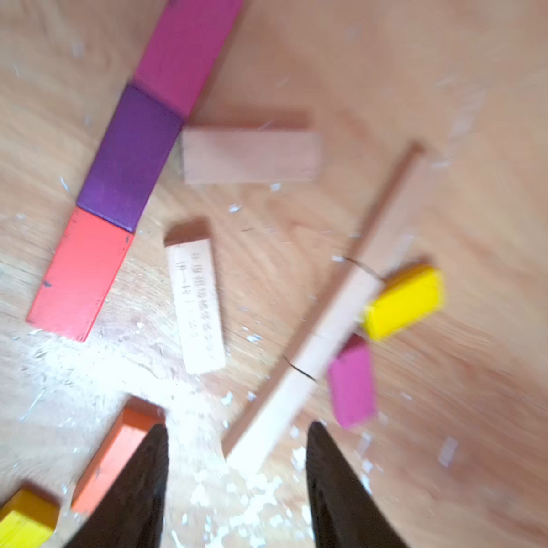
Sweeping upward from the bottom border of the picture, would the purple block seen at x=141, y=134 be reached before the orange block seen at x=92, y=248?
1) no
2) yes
1
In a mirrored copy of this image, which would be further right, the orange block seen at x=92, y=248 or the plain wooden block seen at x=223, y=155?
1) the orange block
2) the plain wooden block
1
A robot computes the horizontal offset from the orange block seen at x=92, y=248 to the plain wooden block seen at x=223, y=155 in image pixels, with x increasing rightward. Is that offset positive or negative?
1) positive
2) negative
1
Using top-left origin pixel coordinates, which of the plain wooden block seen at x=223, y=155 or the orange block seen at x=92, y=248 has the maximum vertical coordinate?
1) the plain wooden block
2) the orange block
2
